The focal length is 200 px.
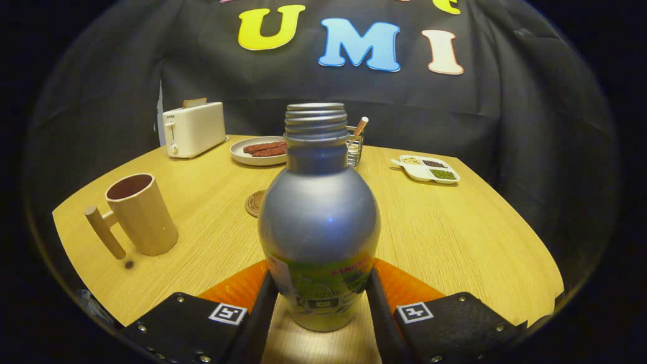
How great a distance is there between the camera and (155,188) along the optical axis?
0.169 m

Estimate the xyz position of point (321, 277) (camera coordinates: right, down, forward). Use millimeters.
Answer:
(-1, 51, 85)

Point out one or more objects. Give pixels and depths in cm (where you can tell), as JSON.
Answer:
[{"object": "divided white dish", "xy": [428, 169], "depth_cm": 44.1}, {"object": "silver metal bottle", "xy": [319, 221], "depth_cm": 7.8}, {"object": "wooden table", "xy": [449, 240], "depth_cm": 23.7}, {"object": "beige cup", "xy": [140, 214]}, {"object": "wire holder", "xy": [354, 147]}, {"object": "round brown coaster", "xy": [254, 203]}]

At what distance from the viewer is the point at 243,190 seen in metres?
0.347

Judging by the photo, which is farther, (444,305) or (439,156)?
(439,156)

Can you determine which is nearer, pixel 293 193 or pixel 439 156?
pixel 293 193

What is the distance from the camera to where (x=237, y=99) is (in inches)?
30.05

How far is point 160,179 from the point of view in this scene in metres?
0.369

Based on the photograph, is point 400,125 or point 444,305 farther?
point 400,125

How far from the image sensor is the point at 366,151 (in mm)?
570

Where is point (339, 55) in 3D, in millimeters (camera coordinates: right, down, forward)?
(62, -540, 621)

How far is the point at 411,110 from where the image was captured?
0.647 metres

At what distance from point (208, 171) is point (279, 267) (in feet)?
1.366

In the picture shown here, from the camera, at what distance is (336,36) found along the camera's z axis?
0.586 metres

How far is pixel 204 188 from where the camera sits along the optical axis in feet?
1.136

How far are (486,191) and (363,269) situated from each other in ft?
1.488

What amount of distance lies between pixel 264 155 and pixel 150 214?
34.0 centimetres

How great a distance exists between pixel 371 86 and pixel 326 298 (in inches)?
29.38
